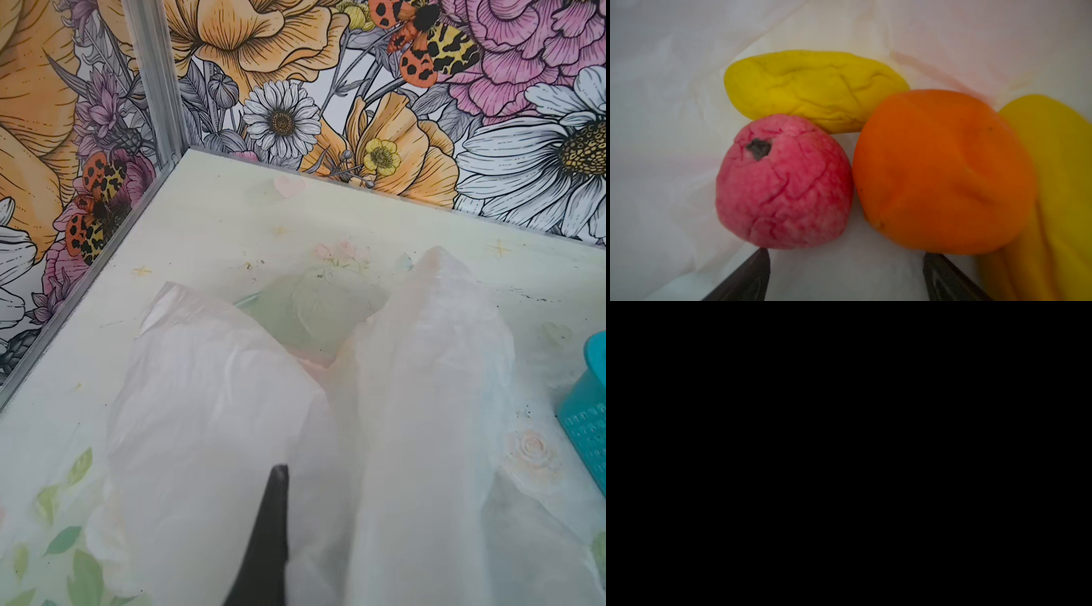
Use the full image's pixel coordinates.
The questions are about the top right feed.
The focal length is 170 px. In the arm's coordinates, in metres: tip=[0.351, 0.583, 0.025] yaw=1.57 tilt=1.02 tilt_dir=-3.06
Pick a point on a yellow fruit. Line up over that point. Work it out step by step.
Yellow fruit: pixel (816, 88)
Where the gripper would land: (847, 257)
Offset right in the image ≈ -0.012 m
Offset up in the image ≈ 0.083 m
Image right, in the arm's axes = (cos(yaw), sin(yaw)) = (cos(1.57), sin(1.57)) = (0.001, 1.000)
Image up, in the arm's axes = (-sin(yaw), cos(yaw)) = (-1.000, 0.001)
Move = offset right · image right + offset up · image up = -0.012 · (0.001, 1.000) + 0.083 · (-1.000, 0.001) = (-0.083, -0.012) m
New position = tip + move = (0.351, 0.583) + (-0.083, -0.012) = (0.268, 0.571) m
Distance to move = √((-0.083)² + (-0.012)²) = 0.084 m
Lined up before moving (within 0.02 m)? 0.084 ≥ 0.02, so no
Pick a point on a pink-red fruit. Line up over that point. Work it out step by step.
Pink-red fruit: pixel (784, 185)
Where the gripper would land: (847, 257)
Offset right in the image ≈ -0.019 m
Offset up in the image ≈ 0.022 m
Image right, in the arm's axes = (cos(yaw), sin(yaw)) = (cos(1.57), sin(1.57)) = (0.001, 1.000)
Image up, in the arm's axes = (-sin(yaw), cos(yaw)) = (-1.000, 0.001)
Move = offset right · image right + offset up · image up = -0.019 · (0.001, 1.000) + 0.022 · (-1.000, 0.001) = (-0.022, -0.019) m
New position = tip + move = (0.351, 0.583) + (-0.022, -0.019) = (0.329, 0.564) m
Distance to move = √((-0.022)² + (-0.019)²) = 0.029 m
Lined up before moving (within 0.02 m)? 0.029 ≥ 0.02, so no
